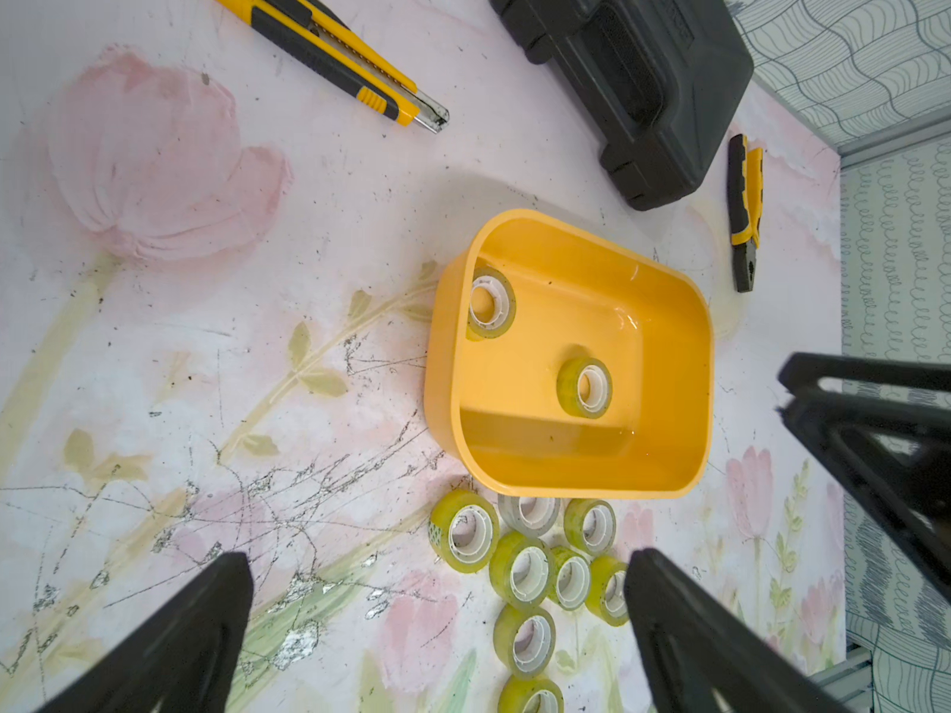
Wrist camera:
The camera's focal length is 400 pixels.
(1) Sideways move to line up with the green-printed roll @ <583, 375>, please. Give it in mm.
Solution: 123 mm right
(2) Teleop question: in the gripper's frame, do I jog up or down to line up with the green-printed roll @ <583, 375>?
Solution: down
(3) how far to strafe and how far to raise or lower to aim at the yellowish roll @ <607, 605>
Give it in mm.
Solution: 138 mm right and 238 mm down
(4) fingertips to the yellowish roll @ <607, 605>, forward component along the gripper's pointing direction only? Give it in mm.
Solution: around 142 mm
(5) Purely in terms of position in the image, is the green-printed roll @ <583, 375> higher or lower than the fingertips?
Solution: higher
